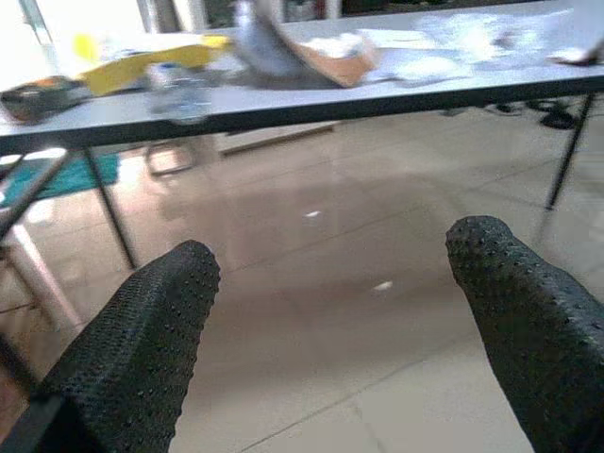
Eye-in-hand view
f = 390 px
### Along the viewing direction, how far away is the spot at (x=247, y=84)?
About 46.1 cm.

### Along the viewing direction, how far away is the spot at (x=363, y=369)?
About 89.4 cm.

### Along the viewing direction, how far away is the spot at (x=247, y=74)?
About 48.8 cm.

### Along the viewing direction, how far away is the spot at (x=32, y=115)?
About 39.2 cm.

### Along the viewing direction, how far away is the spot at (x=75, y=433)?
About 13.5 cm.

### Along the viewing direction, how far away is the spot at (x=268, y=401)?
About 84.4 cm.

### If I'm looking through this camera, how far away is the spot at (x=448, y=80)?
About 45.5 cm.

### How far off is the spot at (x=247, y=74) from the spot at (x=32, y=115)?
About 23.9 cm.

